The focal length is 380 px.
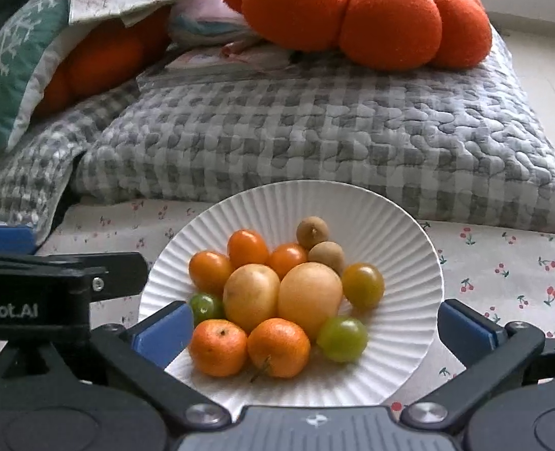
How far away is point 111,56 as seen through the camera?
0.532 metres

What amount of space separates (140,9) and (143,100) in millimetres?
162

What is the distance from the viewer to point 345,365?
0.723 feet

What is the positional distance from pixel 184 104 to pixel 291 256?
0.254m

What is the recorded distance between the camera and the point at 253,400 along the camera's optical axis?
211 mm

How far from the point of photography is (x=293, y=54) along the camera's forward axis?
0.469m

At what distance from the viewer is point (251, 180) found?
364mm

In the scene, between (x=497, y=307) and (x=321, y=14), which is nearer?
(x=497, y=307)

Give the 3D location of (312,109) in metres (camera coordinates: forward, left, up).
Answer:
(0.365, -0.034, 0.116)

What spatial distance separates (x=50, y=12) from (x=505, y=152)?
641mm

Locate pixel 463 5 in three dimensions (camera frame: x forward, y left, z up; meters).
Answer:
(0.348, -0.212, 0.258)

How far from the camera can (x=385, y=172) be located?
0.319 m

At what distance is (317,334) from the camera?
0.230m

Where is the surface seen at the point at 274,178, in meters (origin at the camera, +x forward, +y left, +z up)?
(0.355, 0.003, 0.044)

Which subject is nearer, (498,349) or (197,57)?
(498,349)

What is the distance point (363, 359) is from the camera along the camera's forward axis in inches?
8.61

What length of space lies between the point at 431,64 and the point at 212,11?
0.356 metres

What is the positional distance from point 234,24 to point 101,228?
13.93 inches

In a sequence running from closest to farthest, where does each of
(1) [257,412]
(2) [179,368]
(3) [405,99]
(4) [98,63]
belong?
1. (1) [257,412]
2. (2) [179,368]
3. (3) [405,99]
4. (4) [98,63]

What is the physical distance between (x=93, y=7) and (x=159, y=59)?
18.6cm

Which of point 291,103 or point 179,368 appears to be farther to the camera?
point 291,103

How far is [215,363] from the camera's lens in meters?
0.219

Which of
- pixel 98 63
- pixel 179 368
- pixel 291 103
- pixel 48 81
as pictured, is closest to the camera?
pixel 179 368
